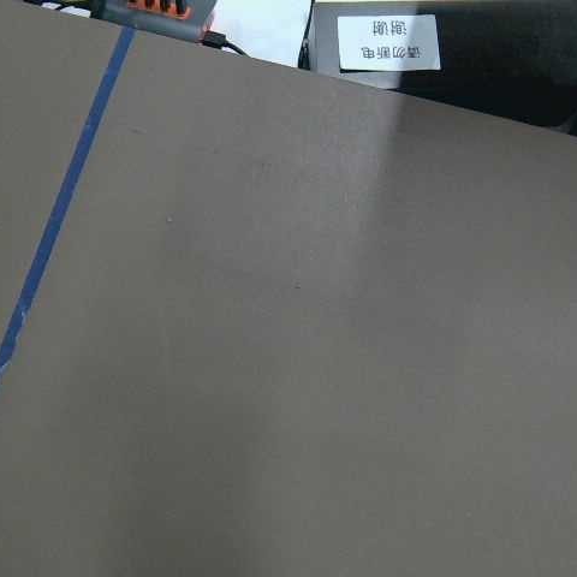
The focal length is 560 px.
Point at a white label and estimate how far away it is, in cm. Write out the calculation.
Pixel: (375, 42)
Edges: (339, 44), (437, 42)
Span in the image = √((437 − 339)² + (44 − 42)²) = 98 px
Physical span ≈ 7.7 cm
Distance = focal length × physical span ÷ span in the image = 560 × 7.7 ÷ 98 = 44.0 cm
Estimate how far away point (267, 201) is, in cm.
39.1
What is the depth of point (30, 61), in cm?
41.4
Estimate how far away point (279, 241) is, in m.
0.385
